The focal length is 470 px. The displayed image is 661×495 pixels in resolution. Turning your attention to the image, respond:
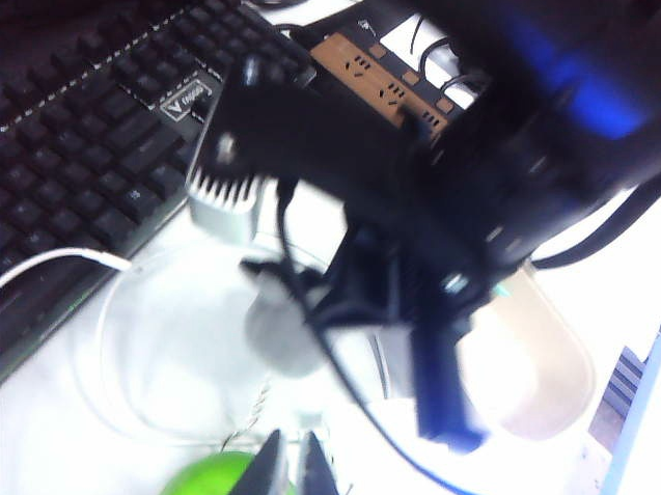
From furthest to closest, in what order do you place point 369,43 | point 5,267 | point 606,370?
point 369,43 > point 606,370 > point 5,267

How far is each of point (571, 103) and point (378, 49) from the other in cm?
37.2

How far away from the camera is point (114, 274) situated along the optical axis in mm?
320

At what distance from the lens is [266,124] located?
0.509 feet

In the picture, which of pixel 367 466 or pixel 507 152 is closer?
pixel 507 152

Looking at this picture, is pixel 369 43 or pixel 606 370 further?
pixel 369 43

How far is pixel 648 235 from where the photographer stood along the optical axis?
497mm

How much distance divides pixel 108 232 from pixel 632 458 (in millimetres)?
422

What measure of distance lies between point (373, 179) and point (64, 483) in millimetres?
243

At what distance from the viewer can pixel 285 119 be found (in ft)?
0.524

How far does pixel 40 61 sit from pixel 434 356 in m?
0.339

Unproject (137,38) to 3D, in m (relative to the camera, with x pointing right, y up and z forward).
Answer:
(-0.144, 0.156, 0.358)

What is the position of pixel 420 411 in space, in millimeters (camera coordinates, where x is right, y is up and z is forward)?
(29, -52, 149)

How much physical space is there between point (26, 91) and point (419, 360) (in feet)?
1.004

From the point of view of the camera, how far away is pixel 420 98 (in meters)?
0.438

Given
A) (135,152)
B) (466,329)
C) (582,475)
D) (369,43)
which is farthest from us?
(369,43)

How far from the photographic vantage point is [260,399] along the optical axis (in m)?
0.310

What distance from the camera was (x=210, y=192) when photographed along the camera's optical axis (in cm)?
14.6

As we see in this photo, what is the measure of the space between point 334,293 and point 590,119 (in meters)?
0.131

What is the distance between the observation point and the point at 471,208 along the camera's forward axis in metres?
0.156

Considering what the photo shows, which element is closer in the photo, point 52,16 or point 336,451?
point 336,451

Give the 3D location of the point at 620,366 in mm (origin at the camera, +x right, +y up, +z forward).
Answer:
(252, -104, 407)

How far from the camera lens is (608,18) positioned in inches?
3.66
